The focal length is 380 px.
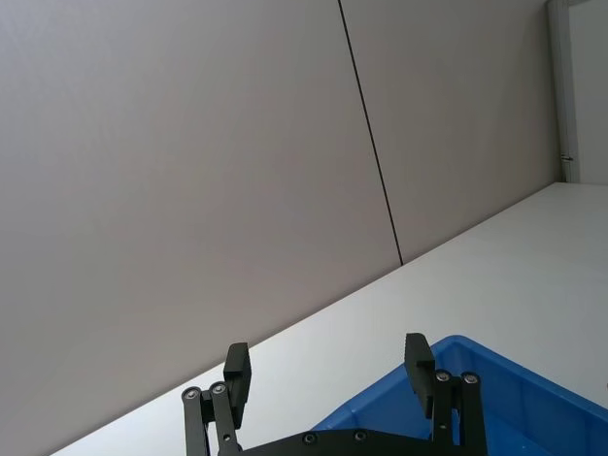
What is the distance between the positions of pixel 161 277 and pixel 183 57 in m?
0.271

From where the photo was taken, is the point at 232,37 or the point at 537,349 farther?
the point at 232,37

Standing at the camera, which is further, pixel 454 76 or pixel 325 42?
pixel 454 76

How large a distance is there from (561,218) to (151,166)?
65.4 cm

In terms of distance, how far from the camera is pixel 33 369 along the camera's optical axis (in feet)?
1.432

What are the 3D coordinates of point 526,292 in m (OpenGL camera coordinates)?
(0.289, -0.084, -0.492)

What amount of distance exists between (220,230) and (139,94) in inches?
7.49

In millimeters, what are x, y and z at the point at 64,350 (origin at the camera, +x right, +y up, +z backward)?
(-280, -144, -447)

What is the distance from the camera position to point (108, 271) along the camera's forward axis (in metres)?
0.454

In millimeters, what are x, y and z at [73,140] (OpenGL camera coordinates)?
(-255, 97, -420)

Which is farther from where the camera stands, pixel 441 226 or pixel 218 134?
pixel 441 226

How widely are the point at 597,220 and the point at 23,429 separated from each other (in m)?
0.849

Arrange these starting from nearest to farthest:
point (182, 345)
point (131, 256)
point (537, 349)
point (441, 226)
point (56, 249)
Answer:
point (537, 349) → point (56, 249) → point (131, 256) → point (182, 345) → point (441, 226)

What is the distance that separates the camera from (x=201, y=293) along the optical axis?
51.1 cm

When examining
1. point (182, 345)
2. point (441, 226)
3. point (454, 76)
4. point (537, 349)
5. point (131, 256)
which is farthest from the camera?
point (441, 226)

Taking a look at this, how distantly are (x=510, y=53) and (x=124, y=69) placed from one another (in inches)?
24.86

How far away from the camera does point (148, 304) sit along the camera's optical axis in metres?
0.481

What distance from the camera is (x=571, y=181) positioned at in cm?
75.7

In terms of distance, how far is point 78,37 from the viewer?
1.334ft

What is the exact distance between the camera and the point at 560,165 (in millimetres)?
779

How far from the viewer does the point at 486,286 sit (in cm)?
52.6

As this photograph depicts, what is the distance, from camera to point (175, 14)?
0.443 m

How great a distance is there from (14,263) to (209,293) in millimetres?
218
